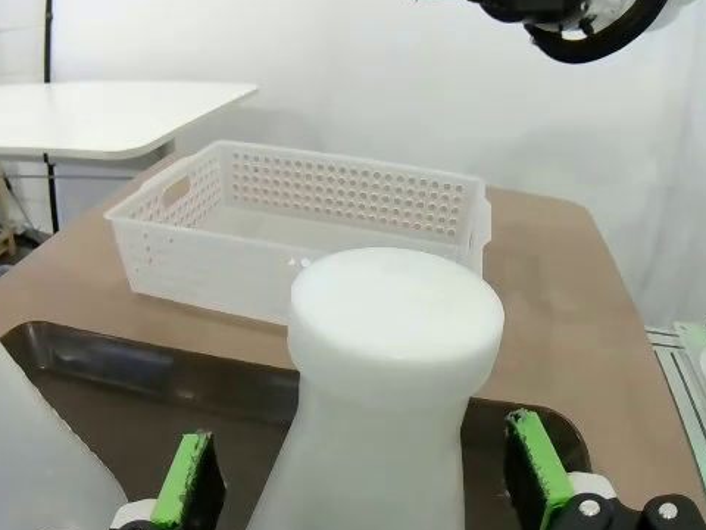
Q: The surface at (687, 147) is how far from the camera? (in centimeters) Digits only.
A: 129.1
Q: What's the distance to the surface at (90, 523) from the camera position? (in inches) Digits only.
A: 7.1
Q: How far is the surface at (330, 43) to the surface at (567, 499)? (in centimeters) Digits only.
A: 135.9
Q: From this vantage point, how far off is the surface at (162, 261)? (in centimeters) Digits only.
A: 39.1
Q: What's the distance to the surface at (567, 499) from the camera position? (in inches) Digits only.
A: 3.9
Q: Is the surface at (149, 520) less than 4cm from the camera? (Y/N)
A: N
